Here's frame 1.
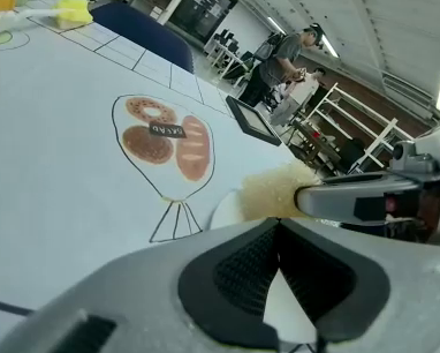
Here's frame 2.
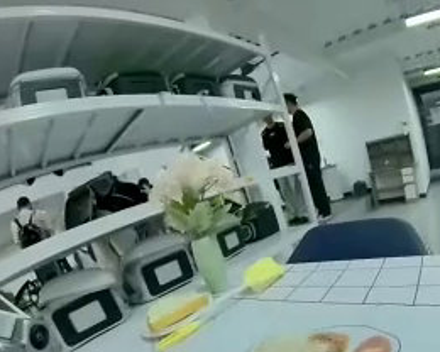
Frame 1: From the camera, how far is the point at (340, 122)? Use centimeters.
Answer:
about 323.1 cm
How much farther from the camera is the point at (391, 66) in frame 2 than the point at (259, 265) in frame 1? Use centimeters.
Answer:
404.5 cm
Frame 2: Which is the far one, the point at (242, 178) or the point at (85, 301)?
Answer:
the point at (242, 178)
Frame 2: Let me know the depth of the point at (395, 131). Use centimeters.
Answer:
about 414.2 cm
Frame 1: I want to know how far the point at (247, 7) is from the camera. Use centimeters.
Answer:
about 321.3 cm
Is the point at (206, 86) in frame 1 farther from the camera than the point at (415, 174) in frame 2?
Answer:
no
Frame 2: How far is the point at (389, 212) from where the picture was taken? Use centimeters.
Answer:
about 342.9 cm
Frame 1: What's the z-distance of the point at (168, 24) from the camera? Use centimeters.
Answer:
about 376.4 cm
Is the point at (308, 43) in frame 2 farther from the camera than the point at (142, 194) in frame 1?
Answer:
yes
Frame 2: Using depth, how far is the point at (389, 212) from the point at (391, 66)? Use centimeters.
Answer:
about 272.6 cm
